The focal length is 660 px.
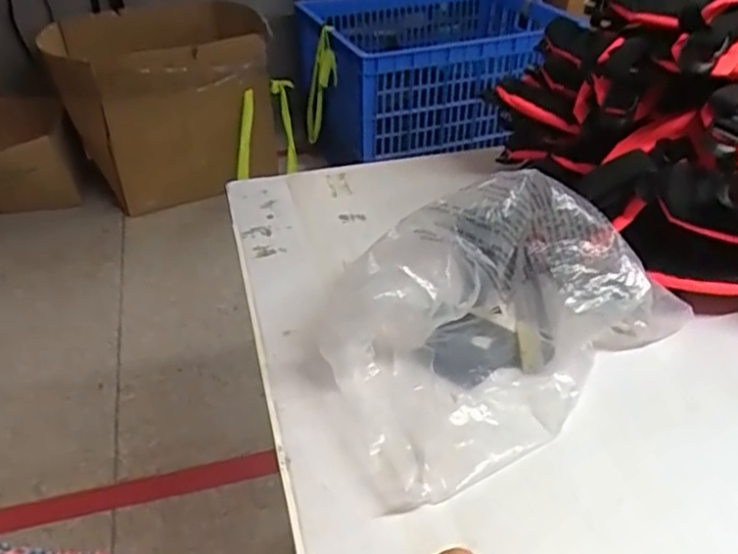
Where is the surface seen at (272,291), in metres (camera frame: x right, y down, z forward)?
(-0.096, 0.014, 0.658)

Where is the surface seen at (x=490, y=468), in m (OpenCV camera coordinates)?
(0.092, 0.144, 0.495)

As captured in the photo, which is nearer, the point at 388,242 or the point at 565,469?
the point at 565,469

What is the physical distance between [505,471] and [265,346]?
235mm

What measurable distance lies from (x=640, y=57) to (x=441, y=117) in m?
1.958

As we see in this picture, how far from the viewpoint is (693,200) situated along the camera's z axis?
1.953 ft

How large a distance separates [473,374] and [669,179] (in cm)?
25.7

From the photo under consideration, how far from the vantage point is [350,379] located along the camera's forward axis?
541 millimetres

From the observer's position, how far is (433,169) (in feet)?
2.873

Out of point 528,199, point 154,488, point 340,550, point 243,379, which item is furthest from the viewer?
point 243,379

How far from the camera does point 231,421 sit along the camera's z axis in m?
1.437

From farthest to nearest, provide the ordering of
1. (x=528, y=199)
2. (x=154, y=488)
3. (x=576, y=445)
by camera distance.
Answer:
(x=154, y=488) → (x=528, y=199) → (x=576, y=445)

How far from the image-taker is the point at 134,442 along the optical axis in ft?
4.757

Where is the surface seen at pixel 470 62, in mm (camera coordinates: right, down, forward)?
(390, -828, 2535)

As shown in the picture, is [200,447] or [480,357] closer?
[480,357]

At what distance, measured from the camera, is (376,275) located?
534mm

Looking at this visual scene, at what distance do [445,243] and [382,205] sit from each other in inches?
10.22

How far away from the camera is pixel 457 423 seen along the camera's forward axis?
51.7 cm

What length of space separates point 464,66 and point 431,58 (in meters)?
0.155

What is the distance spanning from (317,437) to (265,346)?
11.6 centimetres

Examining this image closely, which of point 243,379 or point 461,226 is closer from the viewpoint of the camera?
point 461,226

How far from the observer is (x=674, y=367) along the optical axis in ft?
1.918

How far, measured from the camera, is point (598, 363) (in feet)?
1.867
